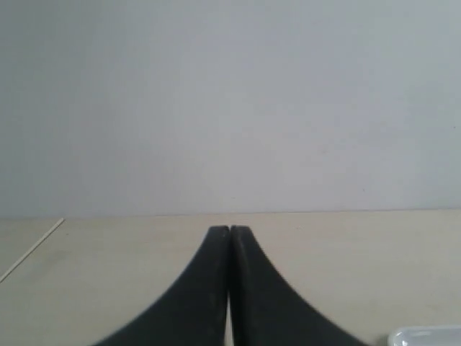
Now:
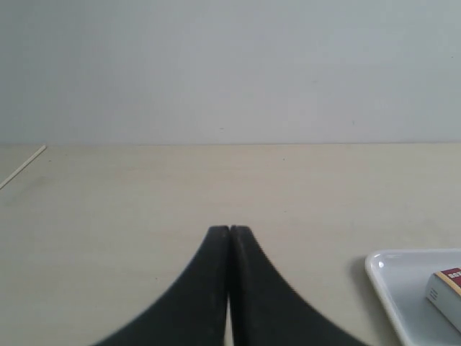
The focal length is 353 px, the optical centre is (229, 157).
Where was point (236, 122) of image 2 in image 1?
[248, 191]
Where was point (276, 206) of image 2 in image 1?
[293, 279]
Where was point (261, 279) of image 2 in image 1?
on the gripper
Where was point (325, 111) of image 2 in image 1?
[335, 179]
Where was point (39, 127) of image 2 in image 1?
[59, 201]
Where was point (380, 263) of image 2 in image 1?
[404, 342]
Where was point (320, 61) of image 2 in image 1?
[327, 133]
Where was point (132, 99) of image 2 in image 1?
[149, 171]
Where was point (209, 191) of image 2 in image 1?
hidden
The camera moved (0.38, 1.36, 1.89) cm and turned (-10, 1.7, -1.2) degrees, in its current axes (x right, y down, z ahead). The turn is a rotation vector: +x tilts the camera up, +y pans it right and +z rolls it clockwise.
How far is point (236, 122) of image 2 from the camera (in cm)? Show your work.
In image 1: (248, 191)
Lens distortion: small
Without the rotation = (248, 191) rotated by (10, -1.7, 1.2) degrees = (237, 130)
Disparity in y = 130 - 122 = 8 px, too small to triangulate
Estimated depth ≈ 68.2 cm
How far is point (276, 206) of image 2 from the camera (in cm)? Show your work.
In image 1: (293, 279)
Lens distortion: small
Without the rotation = (293, 279) rotated by (10, -1.7, 1.2) degrees = (278, 214)
Disparity in y = 214 - 206 = 8 px, too small to triangulate
Estimated depth ≈ 50.0 cm
